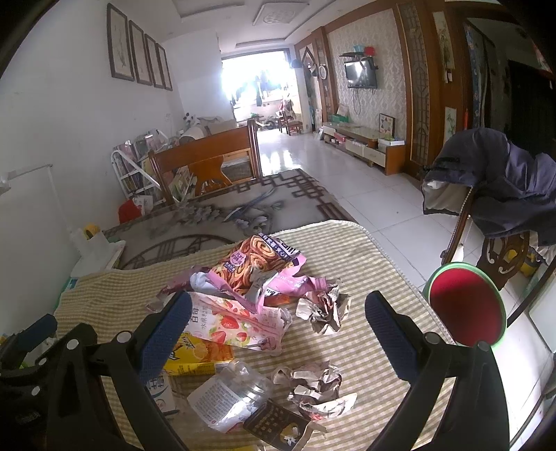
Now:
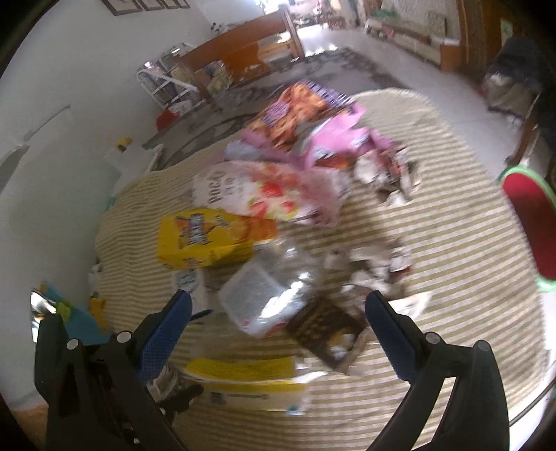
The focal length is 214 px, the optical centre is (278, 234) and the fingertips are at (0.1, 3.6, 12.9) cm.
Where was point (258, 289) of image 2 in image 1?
[223, 398]
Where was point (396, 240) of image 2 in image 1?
[329, 358]
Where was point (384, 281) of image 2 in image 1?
[318, 391]
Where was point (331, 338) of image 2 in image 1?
[283, 431]
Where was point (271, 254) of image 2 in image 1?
[229, 372]
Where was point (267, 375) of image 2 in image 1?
out of view
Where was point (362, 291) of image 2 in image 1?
[303, 398]
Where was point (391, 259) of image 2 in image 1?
[324, 375]
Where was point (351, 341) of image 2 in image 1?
[299, 432]
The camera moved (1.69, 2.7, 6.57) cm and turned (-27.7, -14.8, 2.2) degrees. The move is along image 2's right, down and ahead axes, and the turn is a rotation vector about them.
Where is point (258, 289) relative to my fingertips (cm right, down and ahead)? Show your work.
Match in image 1: (223, 398)
Lens distortion: too large to triangulate
Estimated depth: about 17.0 cm
Right of the camera = (x - centre x) * depth / focal length = (258 - 278) * 17.0 / 214 = -1.6 cm
Down from the camera = (y - centre y) * depth / focal length = (289 - 234) * 17.0 / 214 = 4.4 cm
Offset = (right, down, depth) - fingertips = (-1.6, 4.4, 17.0) - (0.1, 3.6, 12.9) = (-1.7, 0.8, 4.1) cm
If I closed now, would that point be between the fingertips? no
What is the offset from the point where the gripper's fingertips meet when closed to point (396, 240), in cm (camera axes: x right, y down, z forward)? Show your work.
Match in image 1: (329, 358)
Lens distortion: too large to triangulate
Estimated depth: about 19.6 cm
Right of the camera: about 12.1 cm
Down from the camera: about 0.7 cm
Offset = (right, down, depth) - fingertips = (12.1, 0.7, 19.6) - (0.1, 3.6, 12.9) = (12.0, -2.9, 6.7) cm
If I closed now, would that point be between the fingertips? no
